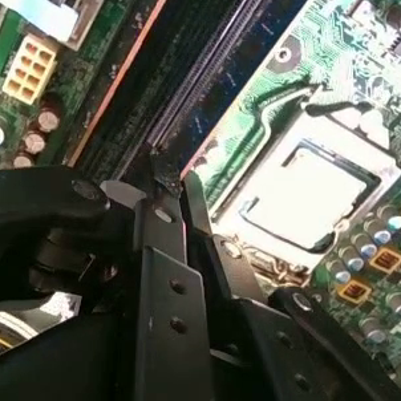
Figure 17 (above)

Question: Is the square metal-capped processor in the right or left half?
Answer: right

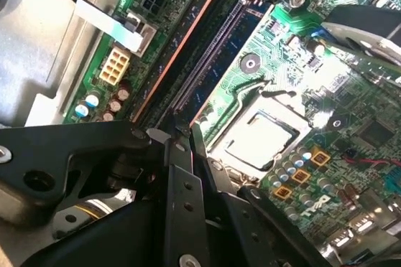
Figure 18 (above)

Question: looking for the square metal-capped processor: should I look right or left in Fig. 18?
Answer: right

